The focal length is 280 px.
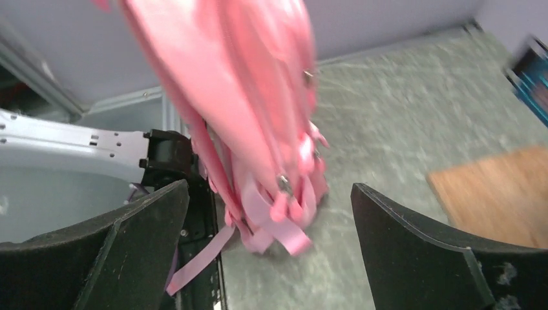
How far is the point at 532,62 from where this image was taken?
228 millimetres

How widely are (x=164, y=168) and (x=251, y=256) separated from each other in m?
0.201

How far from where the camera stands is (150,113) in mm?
638

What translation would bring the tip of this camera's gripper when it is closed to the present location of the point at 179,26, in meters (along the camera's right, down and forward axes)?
(-0.057, -0.099, 0.026)

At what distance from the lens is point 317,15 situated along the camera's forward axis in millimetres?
609

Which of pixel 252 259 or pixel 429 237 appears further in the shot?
pixel 252 259

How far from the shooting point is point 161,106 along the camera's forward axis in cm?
64.5

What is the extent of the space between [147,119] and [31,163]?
297 mm

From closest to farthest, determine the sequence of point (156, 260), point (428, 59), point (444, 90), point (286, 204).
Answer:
point (156, 260) → point (286, 204) → point (444, 90) → point (428, 59)

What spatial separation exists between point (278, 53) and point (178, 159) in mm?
265

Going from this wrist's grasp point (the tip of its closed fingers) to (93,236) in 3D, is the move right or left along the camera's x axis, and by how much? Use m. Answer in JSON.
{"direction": "left", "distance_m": 0.046}

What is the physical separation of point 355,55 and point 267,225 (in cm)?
53.9

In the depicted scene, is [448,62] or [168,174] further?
[448,62]

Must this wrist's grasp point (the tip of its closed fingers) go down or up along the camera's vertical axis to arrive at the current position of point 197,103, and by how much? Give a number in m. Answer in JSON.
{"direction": "up", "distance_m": 0.053}

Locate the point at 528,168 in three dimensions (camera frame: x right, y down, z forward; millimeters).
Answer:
(434, 25, 481)

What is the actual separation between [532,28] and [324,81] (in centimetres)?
43.6

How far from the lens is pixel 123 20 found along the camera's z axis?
526 mm

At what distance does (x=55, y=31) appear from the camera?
51.7 cm

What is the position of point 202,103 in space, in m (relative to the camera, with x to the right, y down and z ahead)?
(-0.053, -0.035, 0.192)

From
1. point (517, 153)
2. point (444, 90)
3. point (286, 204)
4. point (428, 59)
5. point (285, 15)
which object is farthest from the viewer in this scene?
point (428, 59)

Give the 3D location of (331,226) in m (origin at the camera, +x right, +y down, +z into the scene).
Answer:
(0.088, 0.123, 0.474)

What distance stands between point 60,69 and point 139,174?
0.384 meters

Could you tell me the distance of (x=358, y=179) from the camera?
512 mm

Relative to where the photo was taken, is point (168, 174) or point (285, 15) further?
point (168, 174)

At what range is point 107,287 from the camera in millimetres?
81

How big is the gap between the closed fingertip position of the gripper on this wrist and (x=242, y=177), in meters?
0.114

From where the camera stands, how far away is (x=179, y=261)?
0.465m
